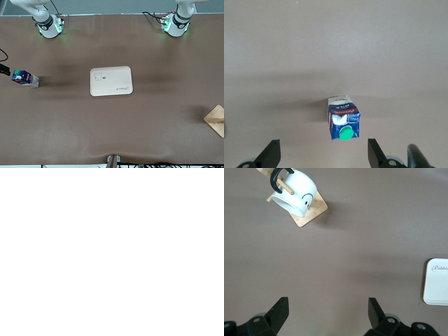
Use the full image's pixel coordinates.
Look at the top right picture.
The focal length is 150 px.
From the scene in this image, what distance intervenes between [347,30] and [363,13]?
2.86 inches

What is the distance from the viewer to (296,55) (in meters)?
0.493

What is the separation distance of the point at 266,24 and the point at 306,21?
0.421ft

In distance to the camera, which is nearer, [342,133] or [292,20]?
[342,133]

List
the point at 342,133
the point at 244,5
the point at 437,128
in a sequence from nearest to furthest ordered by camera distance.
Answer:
the point at 342,133
the point at 244,5
the point at 437,128

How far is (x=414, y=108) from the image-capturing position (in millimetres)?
550

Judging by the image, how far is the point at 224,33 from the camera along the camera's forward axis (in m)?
0.469

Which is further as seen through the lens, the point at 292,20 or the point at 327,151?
the point at 327,151

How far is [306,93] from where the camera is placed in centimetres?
51.9

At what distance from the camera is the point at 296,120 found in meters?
0.536

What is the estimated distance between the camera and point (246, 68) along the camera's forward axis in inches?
19.39

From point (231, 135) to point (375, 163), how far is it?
1.975 feet

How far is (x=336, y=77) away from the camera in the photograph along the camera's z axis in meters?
0.513

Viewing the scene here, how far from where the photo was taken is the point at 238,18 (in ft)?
1.517

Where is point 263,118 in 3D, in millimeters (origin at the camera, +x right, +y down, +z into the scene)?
(-263, 124, 528)

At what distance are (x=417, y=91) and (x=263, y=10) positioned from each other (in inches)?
23.11

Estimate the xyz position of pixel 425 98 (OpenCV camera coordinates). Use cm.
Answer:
(33.0, 5.4, 54.5)
